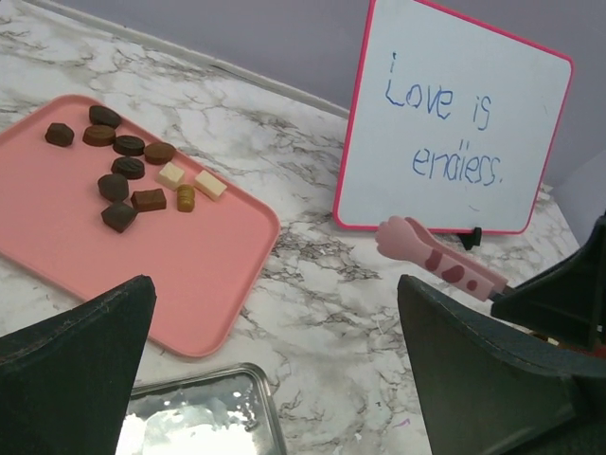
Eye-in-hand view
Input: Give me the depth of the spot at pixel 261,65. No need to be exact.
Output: 0.70 meters
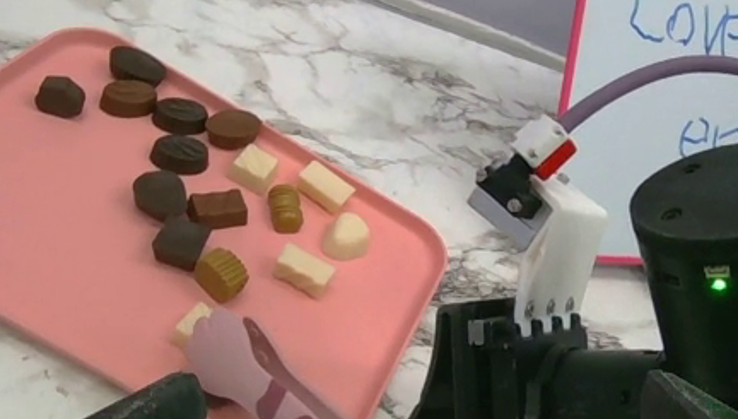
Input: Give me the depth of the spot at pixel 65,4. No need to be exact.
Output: 0.57 meters
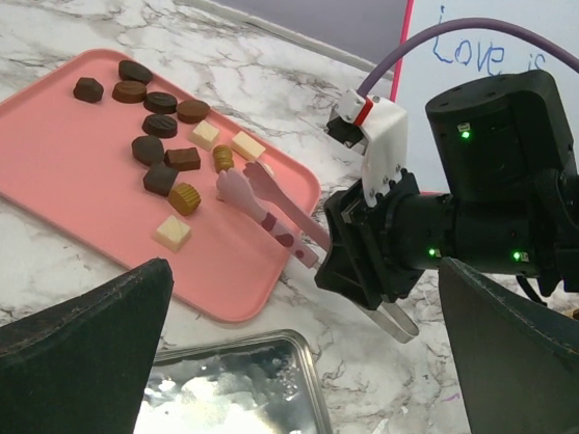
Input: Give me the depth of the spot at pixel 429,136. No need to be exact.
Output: 0.56 meters
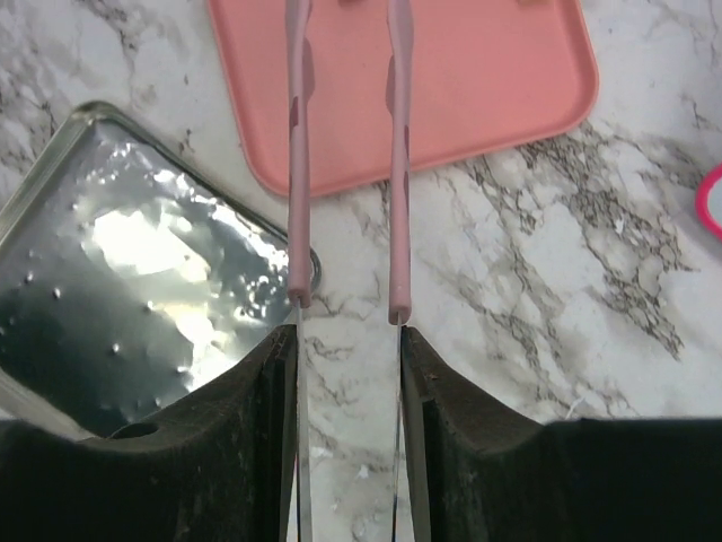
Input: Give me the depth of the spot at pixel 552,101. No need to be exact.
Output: 0.30 meters
